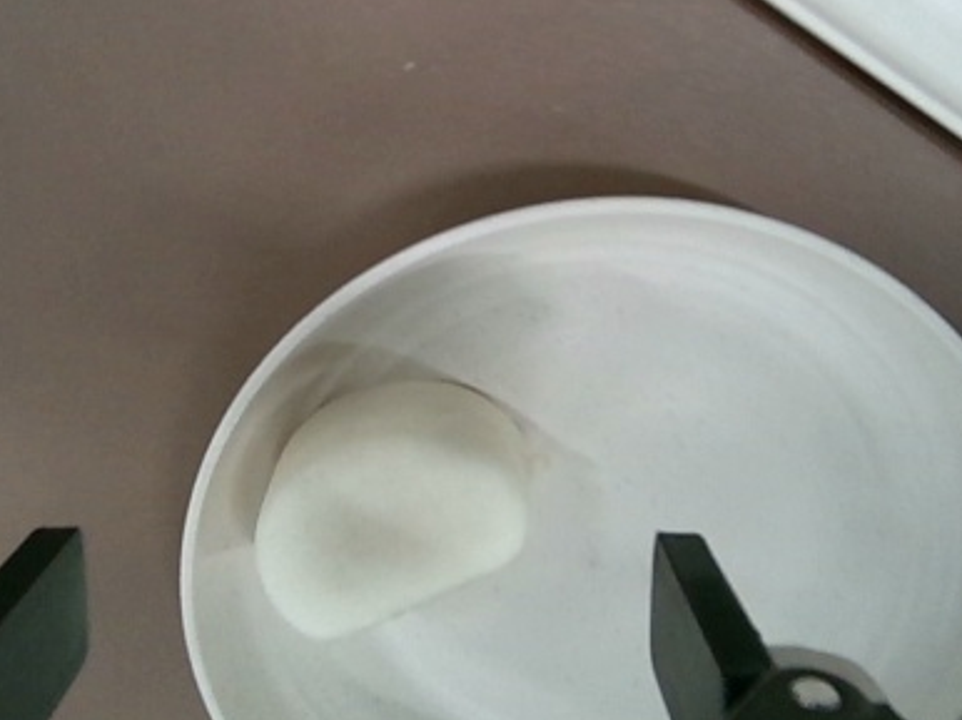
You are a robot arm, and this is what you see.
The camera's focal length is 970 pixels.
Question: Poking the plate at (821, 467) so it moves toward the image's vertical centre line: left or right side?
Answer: Right

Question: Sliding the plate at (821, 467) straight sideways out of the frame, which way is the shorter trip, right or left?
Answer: Right

